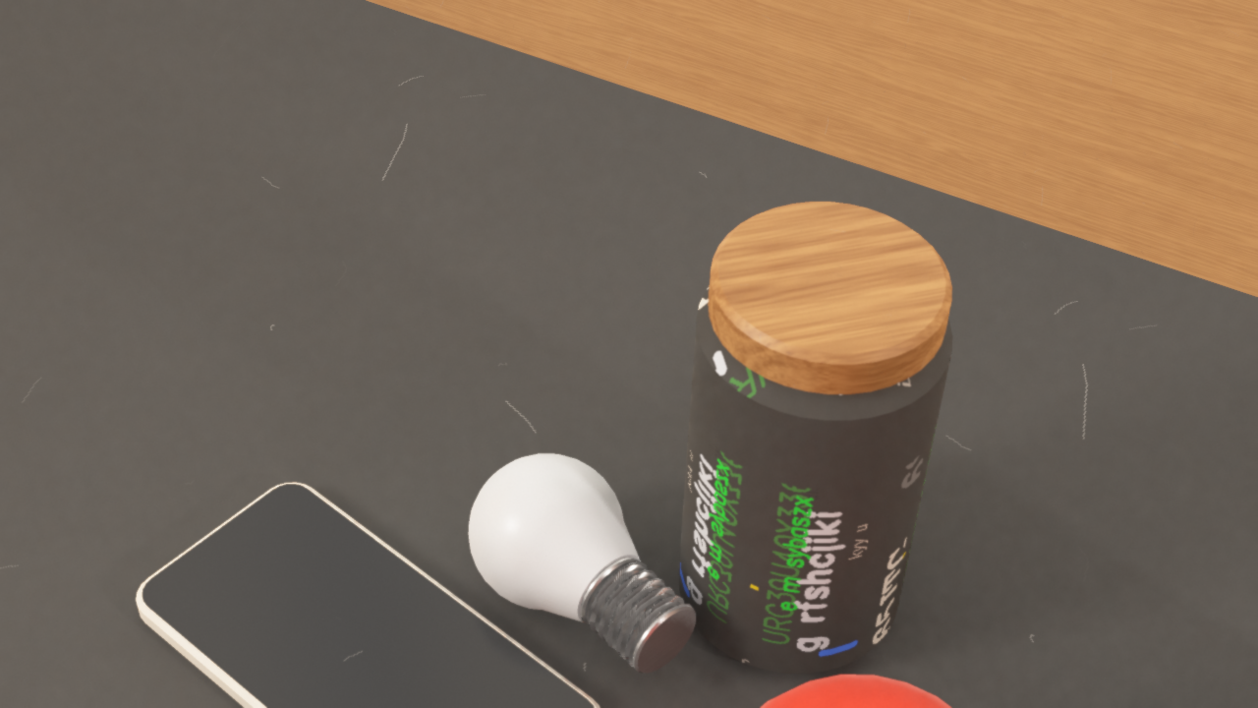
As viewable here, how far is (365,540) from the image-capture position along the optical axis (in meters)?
0.58

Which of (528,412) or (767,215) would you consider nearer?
(767,215)

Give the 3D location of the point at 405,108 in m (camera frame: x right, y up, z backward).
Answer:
(-0.095, 0.104, -0.765)

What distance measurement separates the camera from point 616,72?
2.19 m

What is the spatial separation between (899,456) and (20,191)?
0.40 metres

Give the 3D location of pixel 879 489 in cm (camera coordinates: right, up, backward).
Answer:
(6.9, -3.7, -50.1)

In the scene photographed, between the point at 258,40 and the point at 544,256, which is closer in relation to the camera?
the point at 544,256

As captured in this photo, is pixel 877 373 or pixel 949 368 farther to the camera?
pixel 949 368

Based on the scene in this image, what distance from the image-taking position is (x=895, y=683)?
0.48 metres

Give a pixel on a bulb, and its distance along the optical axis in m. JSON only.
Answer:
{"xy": [575, 558], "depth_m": 0.543}

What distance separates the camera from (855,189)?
73.4cm

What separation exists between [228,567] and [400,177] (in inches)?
8.35

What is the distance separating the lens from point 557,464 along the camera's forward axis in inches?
21.99

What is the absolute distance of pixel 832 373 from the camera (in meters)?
0.47

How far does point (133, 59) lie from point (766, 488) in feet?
1.36

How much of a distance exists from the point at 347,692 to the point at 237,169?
0.884ft

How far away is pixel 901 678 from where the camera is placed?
1.844ft

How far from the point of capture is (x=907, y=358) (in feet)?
1.55
